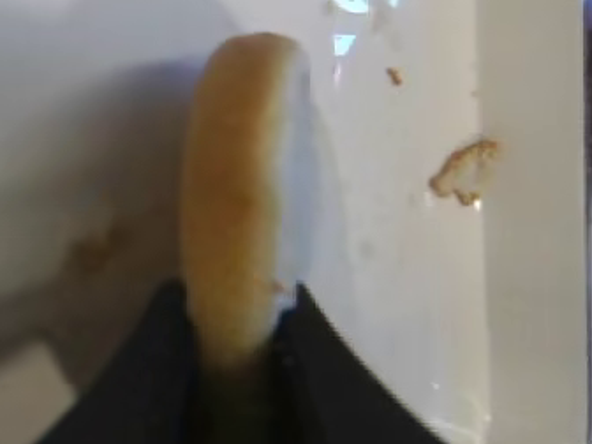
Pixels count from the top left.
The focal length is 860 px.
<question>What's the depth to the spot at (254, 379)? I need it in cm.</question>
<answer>10.6 cm</answer>
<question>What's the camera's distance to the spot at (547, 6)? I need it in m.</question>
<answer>0.206 m</answer>
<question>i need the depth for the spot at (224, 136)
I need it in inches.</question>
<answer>4.2 in</answer>
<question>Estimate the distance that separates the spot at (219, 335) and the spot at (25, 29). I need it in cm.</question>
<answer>6.4 cm</answer>
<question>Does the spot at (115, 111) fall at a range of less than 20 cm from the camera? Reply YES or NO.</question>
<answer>YES</answer>
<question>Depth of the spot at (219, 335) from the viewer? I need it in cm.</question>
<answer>10.5 cm</answer>
